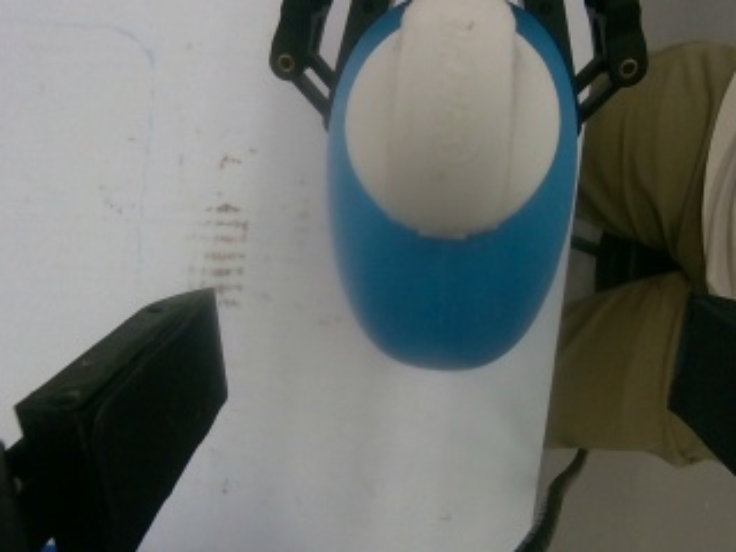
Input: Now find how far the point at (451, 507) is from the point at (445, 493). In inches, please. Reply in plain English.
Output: Around 0.4in, point to point.
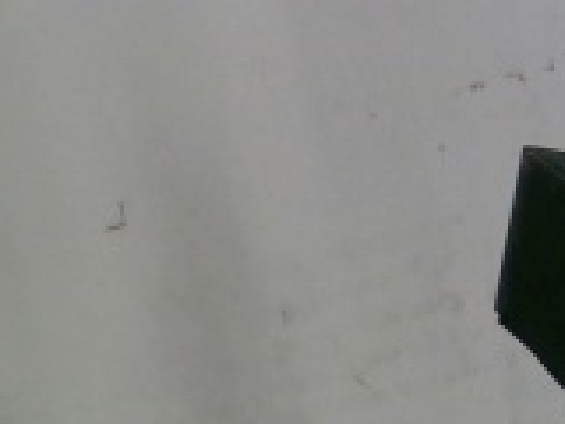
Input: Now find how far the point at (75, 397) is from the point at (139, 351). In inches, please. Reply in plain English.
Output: Around 0.9in, point to point.
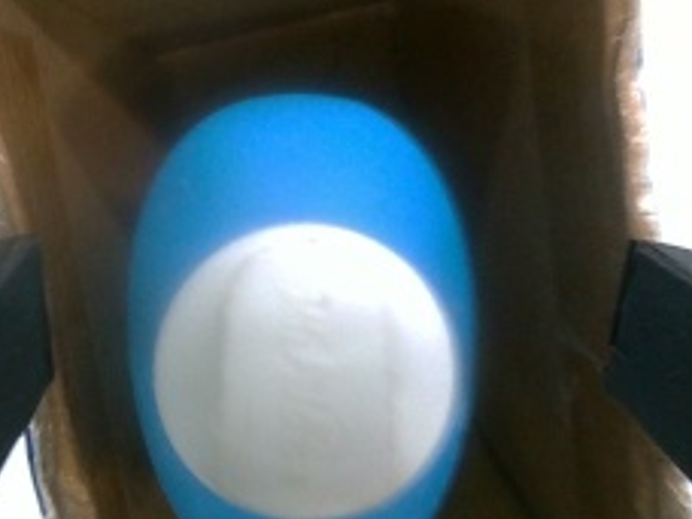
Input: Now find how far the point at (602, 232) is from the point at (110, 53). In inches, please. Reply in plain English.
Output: Around 5.1in, point to point.
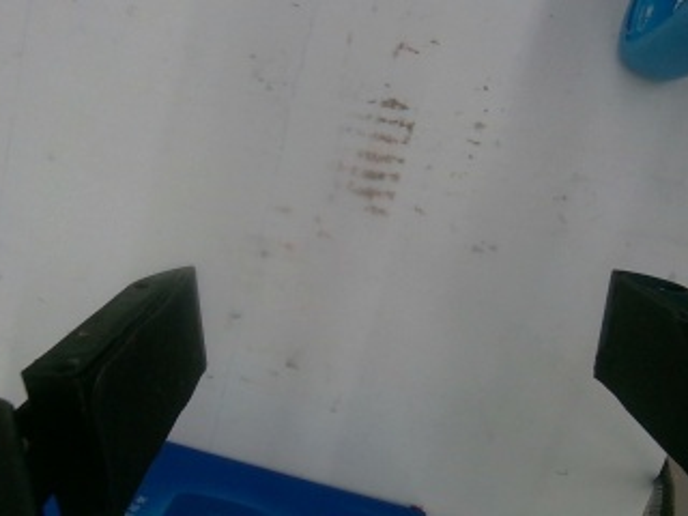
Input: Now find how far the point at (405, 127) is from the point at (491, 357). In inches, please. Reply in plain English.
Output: Around 6.2in, point to point.
